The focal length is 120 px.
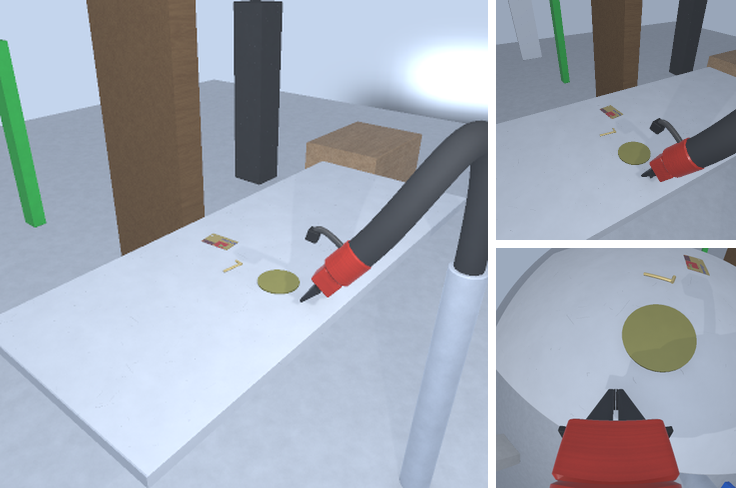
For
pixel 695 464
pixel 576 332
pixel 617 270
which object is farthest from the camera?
pixel 617 270

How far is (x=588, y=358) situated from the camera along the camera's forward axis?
15.4 centimetres

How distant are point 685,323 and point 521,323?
333 mm

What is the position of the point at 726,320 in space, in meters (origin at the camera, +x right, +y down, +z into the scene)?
(0.175, -0.076, 0.126)

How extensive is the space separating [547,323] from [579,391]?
0.471ft

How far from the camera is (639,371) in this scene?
137mm

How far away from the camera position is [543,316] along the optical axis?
199 mm

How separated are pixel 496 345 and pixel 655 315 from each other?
1.390ft

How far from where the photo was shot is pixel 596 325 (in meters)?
0.165

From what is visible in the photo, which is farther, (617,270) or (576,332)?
(617,270)

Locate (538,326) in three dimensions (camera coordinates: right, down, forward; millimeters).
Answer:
(-151, -81, 195)

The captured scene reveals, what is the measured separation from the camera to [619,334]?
0.154 metres

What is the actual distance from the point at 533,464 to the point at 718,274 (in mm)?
1934

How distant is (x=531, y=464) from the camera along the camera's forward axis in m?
0.867

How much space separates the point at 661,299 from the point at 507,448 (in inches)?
76.86

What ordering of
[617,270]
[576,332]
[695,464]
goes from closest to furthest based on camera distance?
[695,464] → [576,332] → [617,270]

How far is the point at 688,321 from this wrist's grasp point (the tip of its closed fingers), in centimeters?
13.1

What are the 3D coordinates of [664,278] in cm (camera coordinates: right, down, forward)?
(8.3, -15.5, 15.9)

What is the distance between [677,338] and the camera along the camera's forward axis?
13.3cm

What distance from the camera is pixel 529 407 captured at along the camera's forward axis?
1.030 m

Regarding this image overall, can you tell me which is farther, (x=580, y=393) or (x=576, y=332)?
(x=576, y=332)

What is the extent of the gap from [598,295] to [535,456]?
1.574 meters

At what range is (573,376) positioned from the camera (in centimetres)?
15.3

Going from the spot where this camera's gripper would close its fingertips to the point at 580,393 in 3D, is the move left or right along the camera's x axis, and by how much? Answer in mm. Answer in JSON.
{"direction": "left", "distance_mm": 45}

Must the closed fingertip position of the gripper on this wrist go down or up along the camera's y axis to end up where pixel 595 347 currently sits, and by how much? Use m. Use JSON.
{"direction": "up", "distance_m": 0.053}

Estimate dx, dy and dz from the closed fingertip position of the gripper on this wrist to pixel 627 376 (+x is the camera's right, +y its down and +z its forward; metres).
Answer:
(0.013, -0.016, 0.004)

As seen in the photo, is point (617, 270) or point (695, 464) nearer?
point (695, 464)
